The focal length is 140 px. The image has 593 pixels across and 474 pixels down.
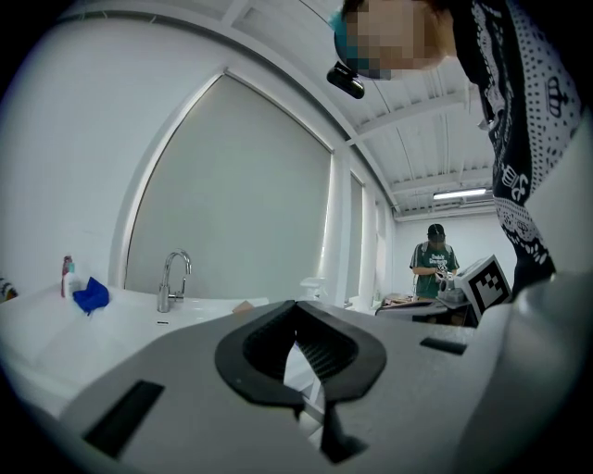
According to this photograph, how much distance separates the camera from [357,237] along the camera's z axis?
214.4cm

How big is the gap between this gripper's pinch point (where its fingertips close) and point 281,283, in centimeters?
104.9

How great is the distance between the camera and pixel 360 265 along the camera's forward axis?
7.235 ft

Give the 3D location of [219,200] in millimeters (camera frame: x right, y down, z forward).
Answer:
(-481, -211, 797)

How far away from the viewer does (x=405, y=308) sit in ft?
0.593

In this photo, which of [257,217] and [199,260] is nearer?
[199,260]

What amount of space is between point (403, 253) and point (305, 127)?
149.65 inches

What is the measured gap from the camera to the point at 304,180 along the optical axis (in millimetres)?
1354

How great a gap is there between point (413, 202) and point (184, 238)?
15.213 ft

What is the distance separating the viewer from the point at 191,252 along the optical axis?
2.202ft

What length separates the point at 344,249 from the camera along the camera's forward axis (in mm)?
1475

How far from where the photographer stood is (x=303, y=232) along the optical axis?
1.304 meters

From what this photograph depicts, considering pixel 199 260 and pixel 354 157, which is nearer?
pixel 199 260

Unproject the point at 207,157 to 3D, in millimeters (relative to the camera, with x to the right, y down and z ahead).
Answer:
(-569, -489, 739)

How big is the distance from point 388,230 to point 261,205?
3.189 meters

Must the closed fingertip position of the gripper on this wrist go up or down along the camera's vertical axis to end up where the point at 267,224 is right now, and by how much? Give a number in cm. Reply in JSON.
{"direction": "up", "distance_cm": 12.6}

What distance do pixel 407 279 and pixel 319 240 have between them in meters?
3.308

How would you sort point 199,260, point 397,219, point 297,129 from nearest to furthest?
point 199,260 → point 297,129 → point 397,219

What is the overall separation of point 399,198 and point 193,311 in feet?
14.095

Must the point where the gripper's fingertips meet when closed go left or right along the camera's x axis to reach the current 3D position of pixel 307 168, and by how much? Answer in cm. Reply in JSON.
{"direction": "right", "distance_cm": 10.9}

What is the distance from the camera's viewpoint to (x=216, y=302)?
57.0cm

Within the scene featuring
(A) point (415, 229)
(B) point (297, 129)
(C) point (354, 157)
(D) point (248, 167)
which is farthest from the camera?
(A) point (415, 229)

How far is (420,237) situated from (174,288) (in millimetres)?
4728

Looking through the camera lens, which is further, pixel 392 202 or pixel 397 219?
pixel 397 219

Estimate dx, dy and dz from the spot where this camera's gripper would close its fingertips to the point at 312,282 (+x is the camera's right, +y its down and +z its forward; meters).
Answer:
(0.046, 0.105, 0.327)

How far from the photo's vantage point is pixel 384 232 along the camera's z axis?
2815 millimetres

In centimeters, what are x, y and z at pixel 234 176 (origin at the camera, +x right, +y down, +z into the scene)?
(-41.9, -39.6, 87.1)
